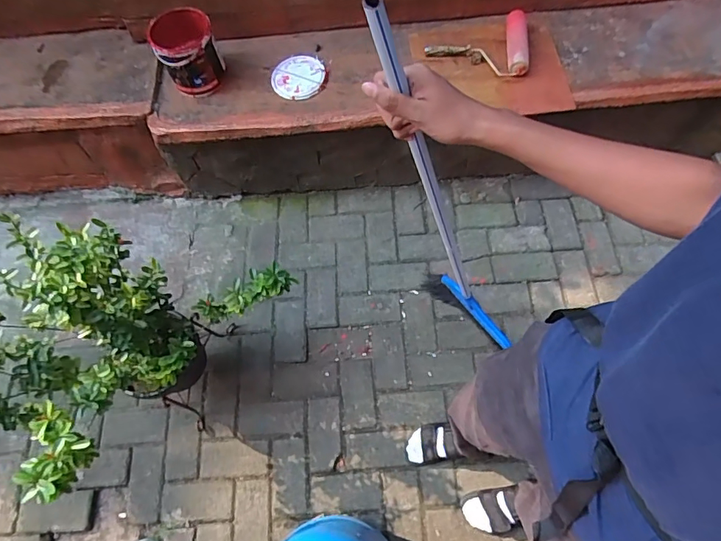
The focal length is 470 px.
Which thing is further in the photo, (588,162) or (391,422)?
(391,422)

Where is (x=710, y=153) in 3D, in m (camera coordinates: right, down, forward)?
(1.289, -0.431, 1.692)

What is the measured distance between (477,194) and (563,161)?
1.334m

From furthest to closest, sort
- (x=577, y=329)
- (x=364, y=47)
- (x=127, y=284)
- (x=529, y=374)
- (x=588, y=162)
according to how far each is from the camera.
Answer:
1. (x=364, y=47)
2. (x=127, y=284)
3. (x=529, y=374)
4. (x=577, y=329)
5. (x=588, y=162)

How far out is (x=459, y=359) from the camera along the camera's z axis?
1.494 m

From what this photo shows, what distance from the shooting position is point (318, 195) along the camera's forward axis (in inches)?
71.00

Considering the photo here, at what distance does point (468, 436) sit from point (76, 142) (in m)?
1.573

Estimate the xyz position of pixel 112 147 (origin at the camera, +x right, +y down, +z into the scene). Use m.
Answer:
(-0.860, -0.431, 1.635)

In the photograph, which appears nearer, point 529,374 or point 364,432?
point 529,374

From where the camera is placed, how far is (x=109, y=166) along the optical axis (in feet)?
5.649

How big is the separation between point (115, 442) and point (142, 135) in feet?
3.241

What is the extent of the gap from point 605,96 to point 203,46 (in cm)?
122.8

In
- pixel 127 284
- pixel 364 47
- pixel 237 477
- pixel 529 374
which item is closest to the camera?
pixel 529 374

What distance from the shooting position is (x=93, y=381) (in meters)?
0.966

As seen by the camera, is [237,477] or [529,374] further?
[237,477]

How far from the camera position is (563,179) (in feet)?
1.504

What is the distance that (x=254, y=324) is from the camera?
1.585m

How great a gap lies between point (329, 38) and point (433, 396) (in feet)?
4.040

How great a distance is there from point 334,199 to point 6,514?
4.654 ft

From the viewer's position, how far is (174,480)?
55.47 inches

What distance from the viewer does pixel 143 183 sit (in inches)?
70.81

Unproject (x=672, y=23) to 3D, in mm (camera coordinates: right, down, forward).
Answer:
(1037, -820, 1522)

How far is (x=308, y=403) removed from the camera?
4.798ft
